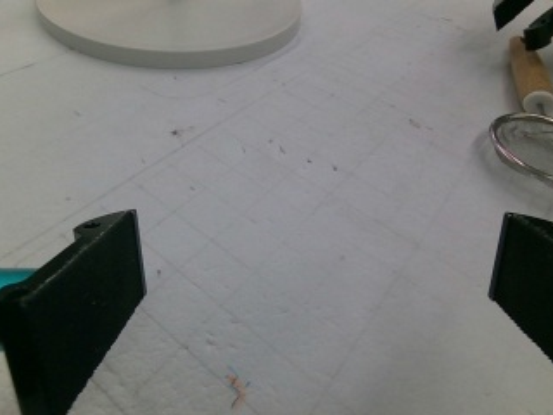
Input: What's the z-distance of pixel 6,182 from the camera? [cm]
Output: About 17.2 cm.
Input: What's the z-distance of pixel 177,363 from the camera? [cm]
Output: About 12.7 cm.
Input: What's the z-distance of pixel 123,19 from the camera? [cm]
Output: About 27.0 cm.
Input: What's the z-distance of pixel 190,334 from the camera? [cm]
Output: About 13.4 cm.
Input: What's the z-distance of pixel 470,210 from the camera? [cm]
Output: About 19.4 cm.
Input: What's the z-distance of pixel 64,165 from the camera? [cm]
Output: About 18.3 cm.
